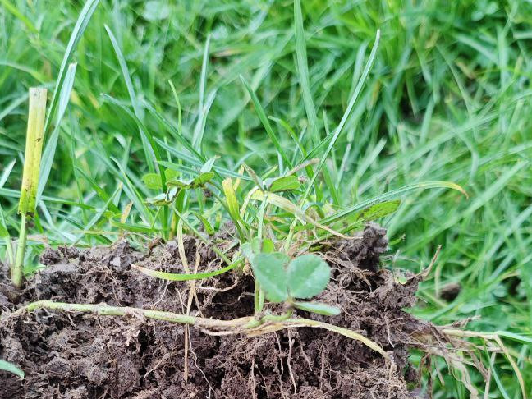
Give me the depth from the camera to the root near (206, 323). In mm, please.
260 millimeters
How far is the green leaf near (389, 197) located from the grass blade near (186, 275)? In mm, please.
72 millimeters
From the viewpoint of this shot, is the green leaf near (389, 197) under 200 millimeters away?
Nope
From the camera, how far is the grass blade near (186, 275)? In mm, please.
264 millimeters
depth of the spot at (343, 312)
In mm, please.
273 millimeters
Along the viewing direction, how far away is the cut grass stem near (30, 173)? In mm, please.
284 millimeters
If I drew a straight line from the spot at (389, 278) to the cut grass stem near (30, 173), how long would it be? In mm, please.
110 millimeters
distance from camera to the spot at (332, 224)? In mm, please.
291 millimeters
